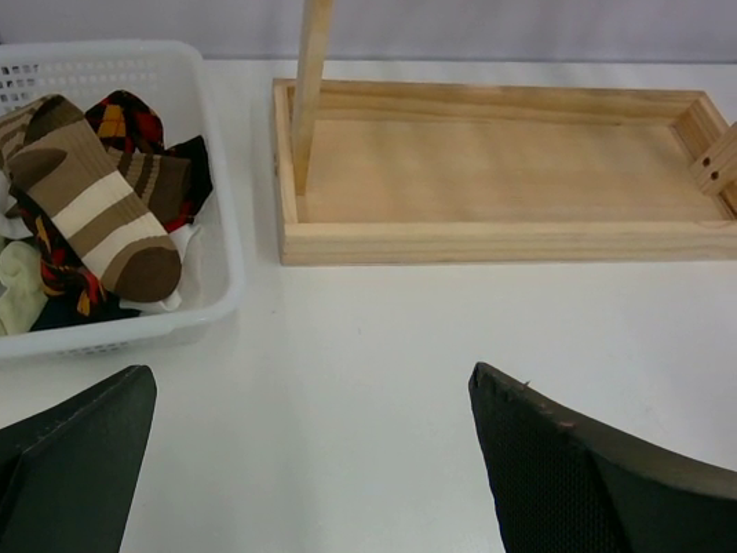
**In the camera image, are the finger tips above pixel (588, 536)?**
Yes.

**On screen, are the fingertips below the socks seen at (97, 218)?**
Yes.

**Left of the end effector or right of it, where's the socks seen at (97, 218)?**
Left.

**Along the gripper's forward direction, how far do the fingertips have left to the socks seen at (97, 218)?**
I'd say 285 mm.

